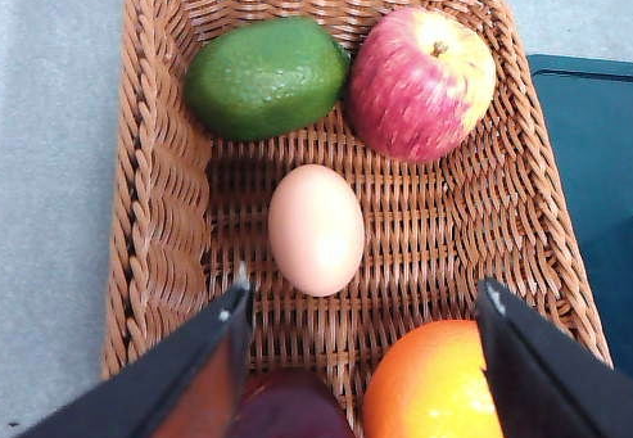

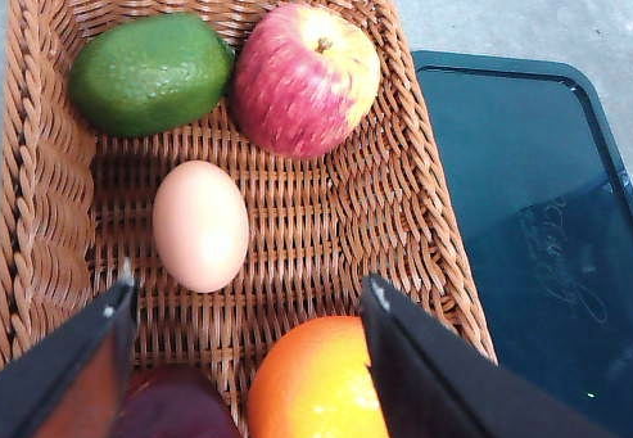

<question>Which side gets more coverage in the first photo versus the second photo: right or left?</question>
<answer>left</answer>
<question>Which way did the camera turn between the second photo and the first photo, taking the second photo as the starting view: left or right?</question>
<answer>left</answer>
